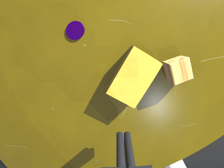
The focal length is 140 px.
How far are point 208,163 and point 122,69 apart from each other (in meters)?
1.477

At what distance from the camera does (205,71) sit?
0.157 metres

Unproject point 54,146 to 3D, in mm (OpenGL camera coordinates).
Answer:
(-91, -99, -196)

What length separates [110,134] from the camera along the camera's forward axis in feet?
0.605

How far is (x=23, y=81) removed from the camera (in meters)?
0.169

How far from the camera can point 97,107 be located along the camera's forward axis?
0.174 meters

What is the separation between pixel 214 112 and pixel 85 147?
20.1cm

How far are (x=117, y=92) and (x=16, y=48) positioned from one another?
5.72 inches

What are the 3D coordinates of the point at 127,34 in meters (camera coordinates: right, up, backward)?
(0.018, 0.055, -0.149)

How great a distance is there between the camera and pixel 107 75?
162 mm

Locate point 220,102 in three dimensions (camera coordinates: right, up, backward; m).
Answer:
(0.163, -0.030, -0.168)

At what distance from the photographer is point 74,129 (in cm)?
18.5

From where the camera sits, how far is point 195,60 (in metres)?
0.154

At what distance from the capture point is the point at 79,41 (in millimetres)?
153

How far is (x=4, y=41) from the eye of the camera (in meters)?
0.154

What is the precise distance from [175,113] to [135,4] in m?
0.147

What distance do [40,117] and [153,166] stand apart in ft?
0.633

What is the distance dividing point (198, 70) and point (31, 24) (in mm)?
221
